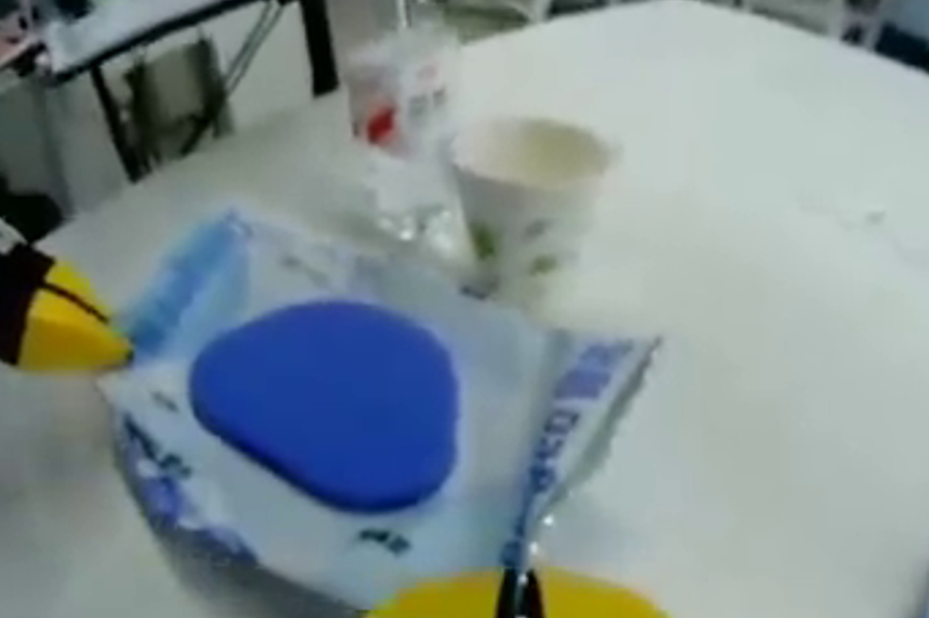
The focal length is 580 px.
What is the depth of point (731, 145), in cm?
43.6
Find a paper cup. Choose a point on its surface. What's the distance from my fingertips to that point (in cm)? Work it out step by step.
Where the fingertips would meet: pixel (554, 549), depth ~ 12.8 cm
Paper cup: pixel (546, 156), depth ~ 27.8 cm
Forward = object depth - fingertip depth = 27.8 - 12.8 = 15.0 cm
Right of the fingertips ~ 0.8 cm
Down from the fingertips ~ -13.3 cm
Straight-line distance = sqrt(forward**2 + right**2 + down**2) = sqrt(15.0**2 + 0.8**2 + (-13.3)**2) = 20.1 cm
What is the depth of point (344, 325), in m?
0.208
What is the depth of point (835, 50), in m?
0.714
